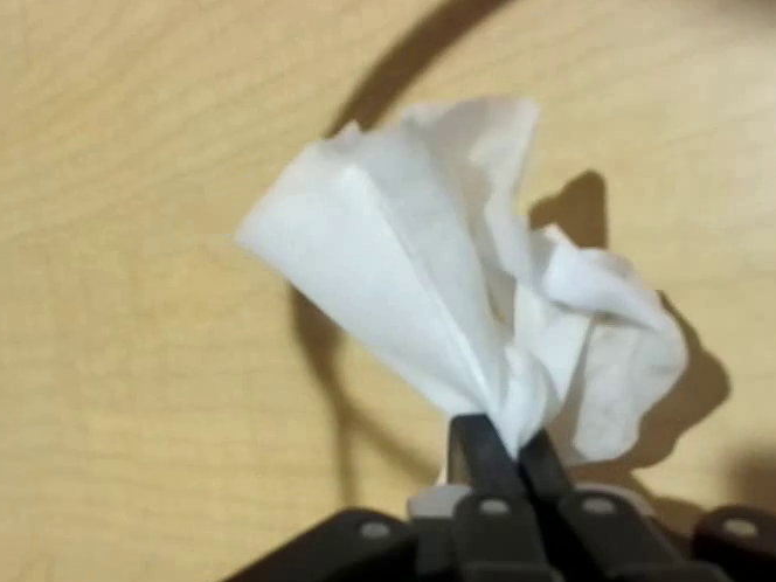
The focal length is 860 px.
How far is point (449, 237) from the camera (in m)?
0.154
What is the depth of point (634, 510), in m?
0.129
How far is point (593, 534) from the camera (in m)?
0.123
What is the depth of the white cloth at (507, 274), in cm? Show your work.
True span ~ 7.9 cm
Endpoints: (339, 135), (659, 400)
Span in the image = sqrt((659 - 339)**2 + (400 - 135)**2) = 415 px
Depth = focal length * true span / span in the image = 860 * 7.9 / 415 = 16.4 cm
